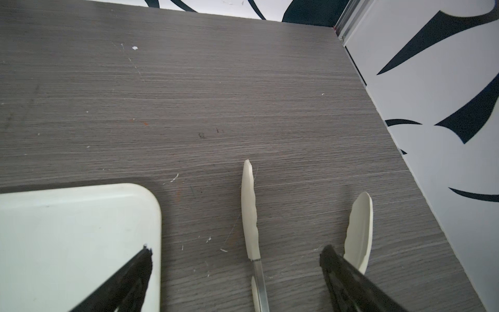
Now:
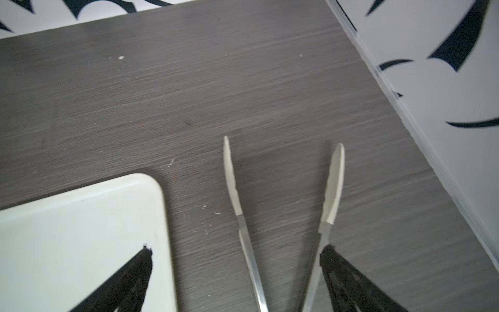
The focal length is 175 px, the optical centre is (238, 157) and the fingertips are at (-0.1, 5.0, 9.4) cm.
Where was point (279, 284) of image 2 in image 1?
out of view
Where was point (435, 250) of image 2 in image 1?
out of view
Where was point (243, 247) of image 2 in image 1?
[256, 299]
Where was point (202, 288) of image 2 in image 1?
out of view
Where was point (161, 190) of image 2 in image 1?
[159, 209]
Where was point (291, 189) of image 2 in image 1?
[310, 234]
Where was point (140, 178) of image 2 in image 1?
[135, 190]
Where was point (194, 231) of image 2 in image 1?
[193, 270]
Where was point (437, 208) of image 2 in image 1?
[452, 278]
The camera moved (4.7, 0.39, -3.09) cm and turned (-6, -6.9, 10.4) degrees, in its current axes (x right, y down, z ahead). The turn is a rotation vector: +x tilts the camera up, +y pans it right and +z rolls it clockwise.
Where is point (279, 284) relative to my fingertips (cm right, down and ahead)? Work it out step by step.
Same point in image 1: out of view, so can't triangulate
Depth by eye ~ 18.7 cm
Right of the camera ~ 4.4 cm
Down from the camera ~ 12.7 cm
From the fingertips = (right, down, depth) - fingertips = (4.4, 12.7, 18.7) - (-0.1, 5.0, 9.4) = (4.5, 7.7, 9.3) cm
Is that point where the fingertips would close? no
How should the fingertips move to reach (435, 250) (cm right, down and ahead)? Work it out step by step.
Same point in image 1: out of view, so can't triangulate
Depth by eye ~ 19.3 cm
Right of the camera ~ 21.9 cm
Down from the camera ~ 9.6 cm
From the fingertips = (right, down, depth) - fingertips = (21.9, 9.6, 19.3) - (-0.1, 5.0, 9.4) = (22.0, 4.6, 9.9) cm
Is that point where the fingertips would close? no
